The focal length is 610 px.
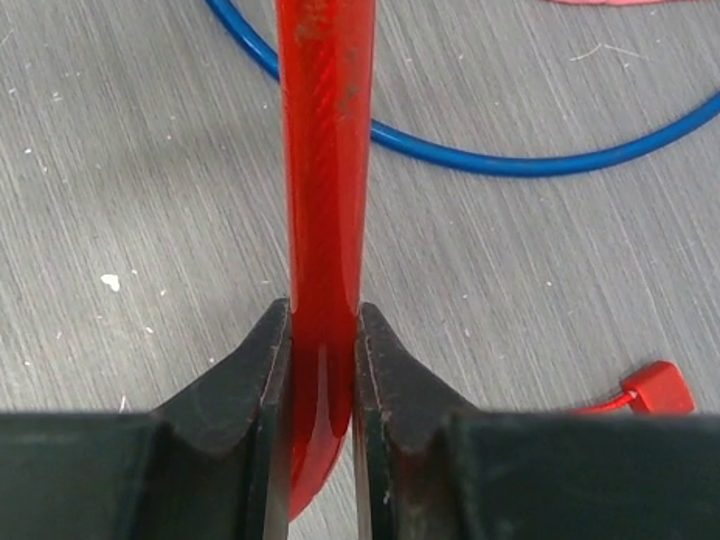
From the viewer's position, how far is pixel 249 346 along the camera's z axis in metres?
0.110

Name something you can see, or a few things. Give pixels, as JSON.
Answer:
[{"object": "blue cable", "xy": [466, 157]}, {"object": "red cable", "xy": [323, 95]}]

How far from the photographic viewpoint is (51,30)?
32.3 cm

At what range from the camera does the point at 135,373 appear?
0.318 meters

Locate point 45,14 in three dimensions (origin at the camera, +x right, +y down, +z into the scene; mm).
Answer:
(-175, -142, 323)

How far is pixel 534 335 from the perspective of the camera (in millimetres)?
380

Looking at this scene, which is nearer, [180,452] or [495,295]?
[180,452]

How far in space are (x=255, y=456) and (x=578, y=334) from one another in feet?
1.156

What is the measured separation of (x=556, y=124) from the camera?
1.316 ft

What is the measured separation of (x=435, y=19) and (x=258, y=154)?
0.486 feet

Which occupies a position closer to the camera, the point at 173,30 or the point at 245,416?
the point at 245,416

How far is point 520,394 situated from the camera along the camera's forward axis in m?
0.374

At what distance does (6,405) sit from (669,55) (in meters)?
0.473

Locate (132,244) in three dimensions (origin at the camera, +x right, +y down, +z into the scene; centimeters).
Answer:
(-12.3, -1.4, 32.4)

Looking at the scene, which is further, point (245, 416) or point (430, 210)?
point (430, 210)

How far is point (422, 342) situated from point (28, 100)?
0.258 m

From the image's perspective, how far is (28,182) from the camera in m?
0.312

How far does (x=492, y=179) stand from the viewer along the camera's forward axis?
385mm
